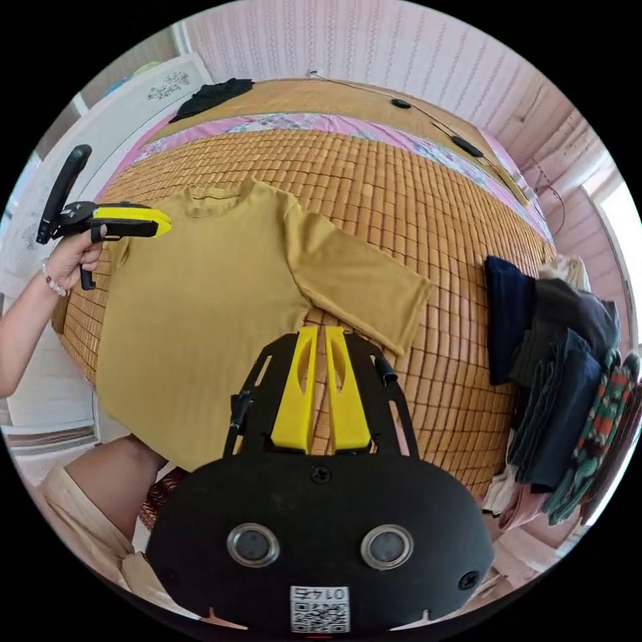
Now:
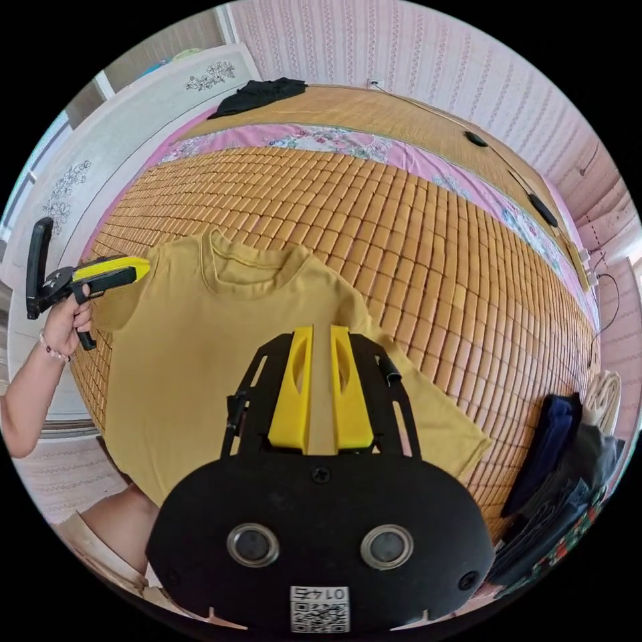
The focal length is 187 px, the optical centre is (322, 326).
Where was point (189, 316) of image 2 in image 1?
[177, 237]
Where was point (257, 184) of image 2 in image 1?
[219, 157]
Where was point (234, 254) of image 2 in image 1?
[208, 194]
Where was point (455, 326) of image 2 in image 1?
[365, 205]
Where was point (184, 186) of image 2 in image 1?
[162, 170]
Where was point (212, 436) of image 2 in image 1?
[192, 309]
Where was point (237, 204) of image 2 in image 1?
[206, 170]
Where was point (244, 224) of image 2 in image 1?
[213, 179]
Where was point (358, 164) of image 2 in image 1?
[291, 133]
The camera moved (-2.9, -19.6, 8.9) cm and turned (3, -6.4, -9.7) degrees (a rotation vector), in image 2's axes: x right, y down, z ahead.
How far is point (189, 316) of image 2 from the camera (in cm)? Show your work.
In image 1: (177, 237)
Lens distortion: too large to triangulate
Estimated depth ≈ 24.3 cm
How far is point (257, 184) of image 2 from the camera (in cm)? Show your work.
In image 1: (219, 157)
Lens distortion: too large to triangulate
Estimated depth ≈ 29.8 cm
